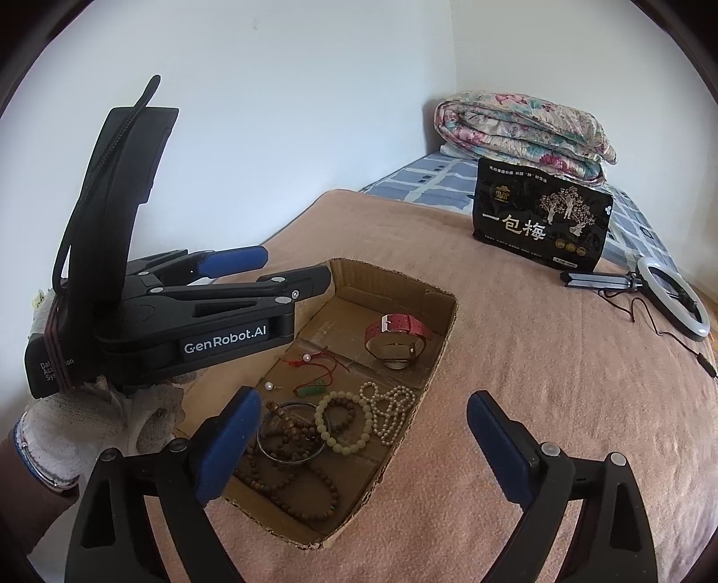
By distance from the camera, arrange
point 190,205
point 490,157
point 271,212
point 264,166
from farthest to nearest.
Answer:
point 490,157
point 271,212
point 264,166
point 190,205

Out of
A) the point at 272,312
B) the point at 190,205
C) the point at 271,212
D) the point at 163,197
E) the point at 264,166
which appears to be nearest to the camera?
the point at 272,312

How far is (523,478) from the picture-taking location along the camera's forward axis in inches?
2.48

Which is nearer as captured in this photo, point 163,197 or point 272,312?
point 272,312

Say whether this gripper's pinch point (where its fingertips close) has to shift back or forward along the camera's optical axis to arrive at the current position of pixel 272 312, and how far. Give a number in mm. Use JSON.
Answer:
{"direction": "back", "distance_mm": 23}

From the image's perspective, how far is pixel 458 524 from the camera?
0.537 feet

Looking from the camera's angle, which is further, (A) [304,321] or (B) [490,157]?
(B) [490,157]

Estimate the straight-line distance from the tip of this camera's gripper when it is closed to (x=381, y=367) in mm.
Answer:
150

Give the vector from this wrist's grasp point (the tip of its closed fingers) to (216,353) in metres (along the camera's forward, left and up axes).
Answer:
(-0.037, 0.055, 0.021)

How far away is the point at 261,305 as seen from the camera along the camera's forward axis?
0.106 meters

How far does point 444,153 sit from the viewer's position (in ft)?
3.145

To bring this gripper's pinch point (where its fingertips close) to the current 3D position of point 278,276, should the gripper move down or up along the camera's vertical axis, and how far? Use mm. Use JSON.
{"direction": "up", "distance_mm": 55}

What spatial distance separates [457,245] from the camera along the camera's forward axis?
0.440 meters

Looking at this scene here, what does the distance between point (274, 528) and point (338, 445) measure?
91mm

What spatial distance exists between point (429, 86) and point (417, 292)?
1.076m

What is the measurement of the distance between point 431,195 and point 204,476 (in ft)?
2.279

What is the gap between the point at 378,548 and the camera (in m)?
0.158

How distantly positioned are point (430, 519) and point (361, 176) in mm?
763

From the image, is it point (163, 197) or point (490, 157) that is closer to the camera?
point (163, 197)

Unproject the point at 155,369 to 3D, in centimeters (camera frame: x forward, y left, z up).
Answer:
(7.6, 7.3, -2.0)

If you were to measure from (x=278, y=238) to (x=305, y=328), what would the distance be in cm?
25.3

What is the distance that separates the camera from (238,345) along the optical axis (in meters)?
0.099

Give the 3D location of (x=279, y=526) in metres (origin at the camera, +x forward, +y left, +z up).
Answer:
(0.144, 0.057, -0.150)

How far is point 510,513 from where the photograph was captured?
16.0 cm

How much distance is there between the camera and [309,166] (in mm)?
537

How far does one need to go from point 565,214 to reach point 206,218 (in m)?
0.575

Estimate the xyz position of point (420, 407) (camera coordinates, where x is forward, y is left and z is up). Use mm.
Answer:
(248, -56, -91)
